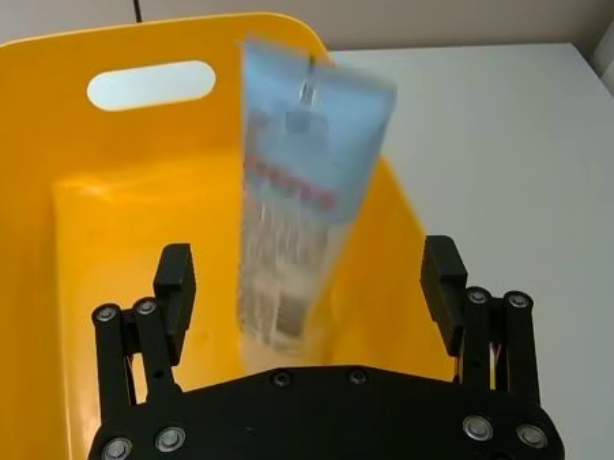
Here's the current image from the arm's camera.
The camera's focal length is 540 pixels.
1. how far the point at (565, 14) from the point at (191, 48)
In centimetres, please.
~35.1 centimetres.
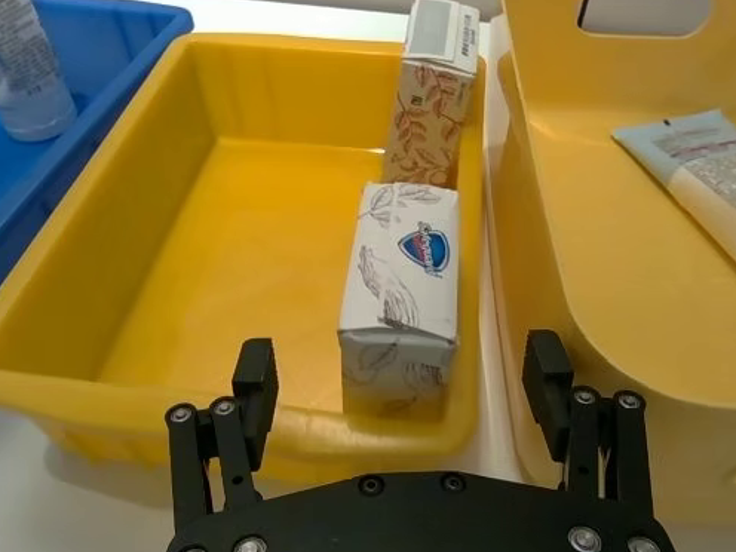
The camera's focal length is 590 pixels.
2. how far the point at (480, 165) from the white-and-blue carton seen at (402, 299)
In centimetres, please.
~12.1 centimetres.
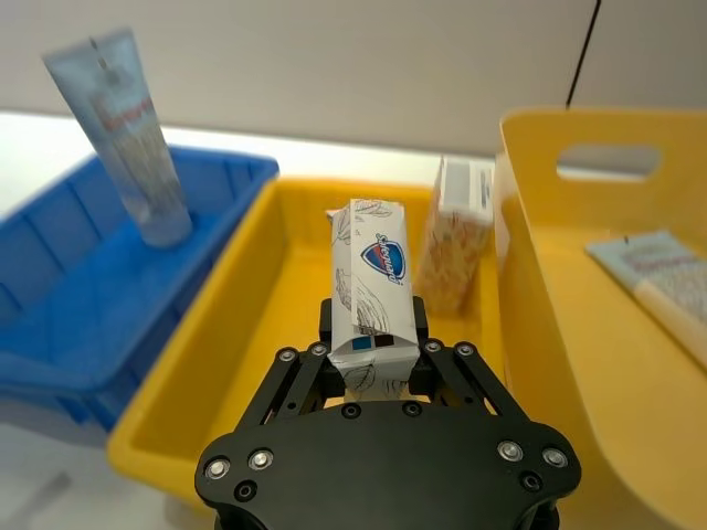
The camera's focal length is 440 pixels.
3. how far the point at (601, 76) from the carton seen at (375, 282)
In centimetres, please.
~40.4 centimetres.
